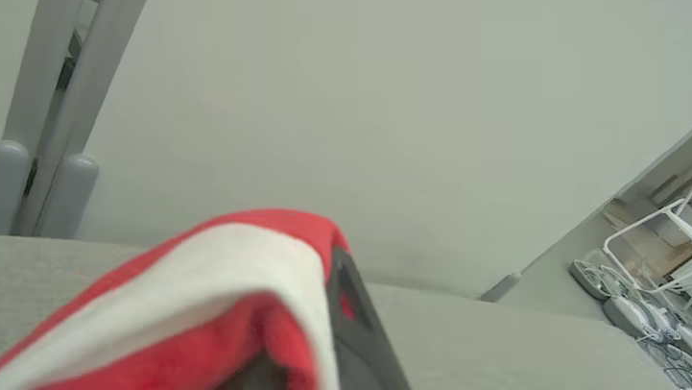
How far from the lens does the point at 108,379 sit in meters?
0.068

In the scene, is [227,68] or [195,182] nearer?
[227,68]

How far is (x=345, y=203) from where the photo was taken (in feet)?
2.374

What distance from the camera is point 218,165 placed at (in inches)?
23.31

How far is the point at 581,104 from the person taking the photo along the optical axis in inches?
30.07

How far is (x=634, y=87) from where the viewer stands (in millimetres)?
781

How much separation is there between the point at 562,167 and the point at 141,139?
0.698 meters

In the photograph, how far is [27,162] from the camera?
0.477 metres

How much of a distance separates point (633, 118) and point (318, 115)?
22.36 inches

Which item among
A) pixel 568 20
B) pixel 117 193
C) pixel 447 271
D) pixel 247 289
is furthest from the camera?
pixel 447 271

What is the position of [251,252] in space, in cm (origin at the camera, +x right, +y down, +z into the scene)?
(-1.6, 1.0, 8.0)

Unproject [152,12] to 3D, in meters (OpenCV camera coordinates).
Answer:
(-0.187, -0.176, 0.445)

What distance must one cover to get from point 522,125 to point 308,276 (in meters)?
0.730

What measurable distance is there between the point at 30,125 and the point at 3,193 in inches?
3.49

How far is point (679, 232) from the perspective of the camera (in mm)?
3046

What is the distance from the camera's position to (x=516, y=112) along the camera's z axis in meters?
0.726

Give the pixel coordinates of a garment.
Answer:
(114,376)

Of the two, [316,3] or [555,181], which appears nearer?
[316,3]
